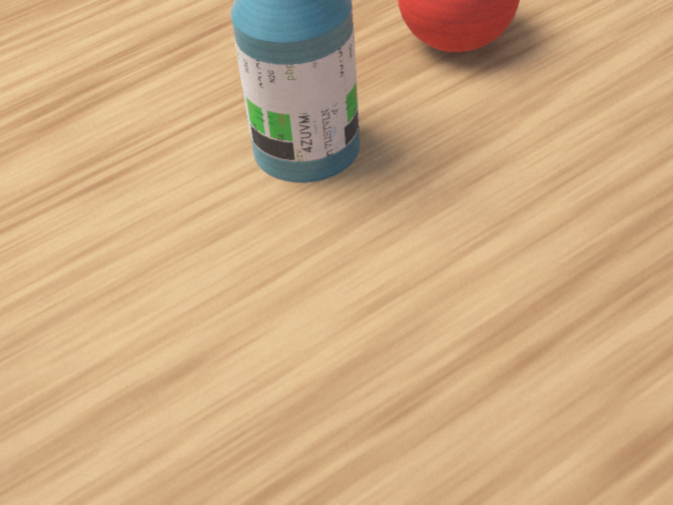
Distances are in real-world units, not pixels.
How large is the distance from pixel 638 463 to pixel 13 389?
266 millimetres

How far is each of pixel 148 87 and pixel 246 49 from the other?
134mm

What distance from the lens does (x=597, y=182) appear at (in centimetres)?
50.6

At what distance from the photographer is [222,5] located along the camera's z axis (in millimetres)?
641

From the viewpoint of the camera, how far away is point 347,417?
1.373 ft

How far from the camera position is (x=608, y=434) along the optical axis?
40.6cm

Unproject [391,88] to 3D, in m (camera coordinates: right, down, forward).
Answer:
(0.031, -0.093, 0.569)

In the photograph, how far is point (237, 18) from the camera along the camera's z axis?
467 millimetres

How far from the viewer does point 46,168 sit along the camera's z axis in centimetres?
54.1

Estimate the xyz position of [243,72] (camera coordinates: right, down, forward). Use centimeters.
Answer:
(-4.5, -8.8, 48.6)

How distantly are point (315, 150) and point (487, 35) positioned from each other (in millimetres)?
130

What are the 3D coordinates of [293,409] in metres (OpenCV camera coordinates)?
(-0.018, 0.066, 0.423)

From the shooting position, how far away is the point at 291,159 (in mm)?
509

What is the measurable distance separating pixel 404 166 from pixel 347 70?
0.214 ft

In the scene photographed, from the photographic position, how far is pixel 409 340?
1.458 ft

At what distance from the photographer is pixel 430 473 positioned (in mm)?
398
